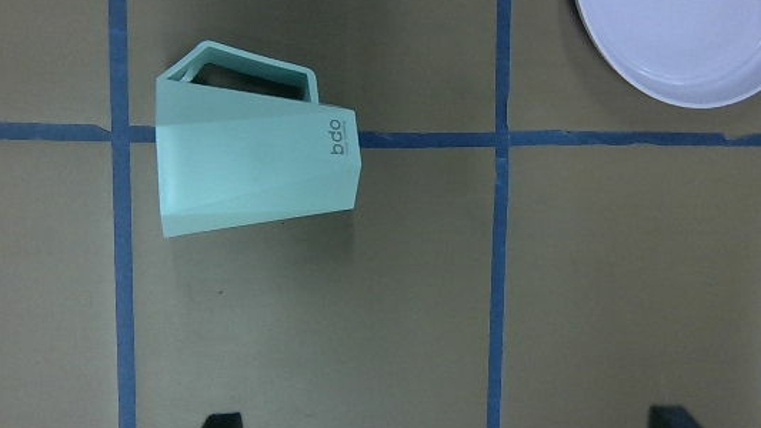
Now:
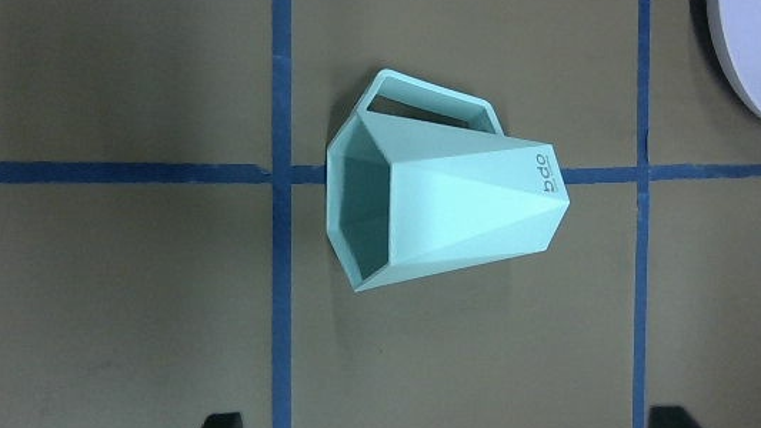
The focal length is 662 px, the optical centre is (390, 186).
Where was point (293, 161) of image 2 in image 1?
[131, 122]
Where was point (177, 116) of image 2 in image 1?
[23, 83]
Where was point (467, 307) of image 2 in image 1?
[307, 258]
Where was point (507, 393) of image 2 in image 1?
[350, 338]
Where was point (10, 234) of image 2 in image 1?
out of view
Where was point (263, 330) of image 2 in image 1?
[105, 268]
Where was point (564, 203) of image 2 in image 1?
[357, 164]
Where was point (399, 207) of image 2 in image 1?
[167, 164]
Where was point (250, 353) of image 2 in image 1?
[94, 286]
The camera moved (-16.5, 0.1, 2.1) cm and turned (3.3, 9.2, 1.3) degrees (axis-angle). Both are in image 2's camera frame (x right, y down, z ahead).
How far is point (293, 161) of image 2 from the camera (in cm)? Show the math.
Same point in image 1: (131, 122)
Lens distortion: small
Without the rotation = (131, 122) rotated by (-3.3, -9.2, -1.3) degrees = (-1, 164)
Shift in x = -1 - 293 = -294 px
Pixels from centre = -1 - 390 = -391 px
Depth = (focal length · move right - pixels from centre · move ahead) / shift = (662 · (-16.5) - (-391) · 2.1) / (-294) = (-10923 - (-821.1)) / (-294) = -10101.9 / (-294) = 34.4 cm
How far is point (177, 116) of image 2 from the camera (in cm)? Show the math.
Same point in image 1: (23, 83)
Lens distortion: small
Without the rotation = (23, 83) rotated by (-3.3, -9.2, -1.3) degrees = (-130, 123)
Shift in x = -130 - 177 = -307 px
Pixels from centre = -130 - 390 = -520 px
Depth = (focal length · move right - pixels from centre · move ahead) / shift = (662 · (-16.5) - (-520) · 2.1) / (-307) = (-10923 - (-1092)) / (-307) = -9831 / (-307) = 32.0 cm
